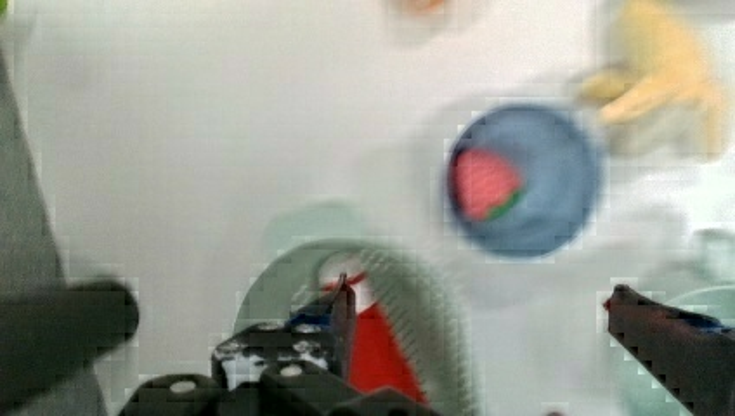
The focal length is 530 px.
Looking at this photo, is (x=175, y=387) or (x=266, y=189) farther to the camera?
(x=266, y=189)

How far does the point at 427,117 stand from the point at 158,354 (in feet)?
0.88

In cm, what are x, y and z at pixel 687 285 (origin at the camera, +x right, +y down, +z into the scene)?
(26.4, 7.0, 45.4)

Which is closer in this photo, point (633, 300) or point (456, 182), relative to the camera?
point (633, 300)

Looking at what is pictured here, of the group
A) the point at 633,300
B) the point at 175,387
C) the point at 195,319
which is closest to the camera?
the point at 175,387

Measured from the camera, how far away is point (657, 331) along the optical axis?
142mm

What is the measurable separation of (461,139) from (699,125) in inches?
8.19

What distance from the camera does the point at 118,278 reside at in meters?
0.38

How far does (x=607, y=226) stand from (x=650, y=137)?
0.09 meters

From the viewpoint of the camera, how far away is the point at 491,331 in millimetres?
427

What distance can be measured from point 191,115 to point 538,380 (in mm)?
339

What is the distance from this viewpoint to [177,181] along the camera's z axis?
0.39 metres

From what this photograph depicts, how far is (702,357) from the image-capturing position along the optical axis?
0.405 feet

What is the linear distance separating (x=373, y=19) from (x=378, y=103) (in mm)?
65

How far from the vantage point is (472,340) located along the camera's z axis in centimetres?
42.4

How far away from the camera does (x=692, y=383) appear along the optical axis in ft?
0.42

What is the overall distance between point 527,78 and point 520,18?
1.98 inches

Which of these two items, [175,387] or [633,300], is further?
[633,300]

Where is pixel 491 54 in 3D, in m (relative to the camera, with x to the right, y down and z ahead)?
(0.095, -0.120, 0.435)

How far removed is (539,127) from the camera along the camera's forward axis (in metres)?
0.43

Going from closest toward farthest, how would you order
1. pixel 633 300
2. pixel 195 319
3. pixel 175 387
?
pixel 175 387 < pixel 633 300 < pixel 195 319

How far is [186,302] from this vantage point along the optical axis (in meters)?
0.39

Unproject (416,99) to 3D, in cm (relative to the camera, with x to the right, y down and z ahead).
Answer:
(3.3, -8.1, 42.3)
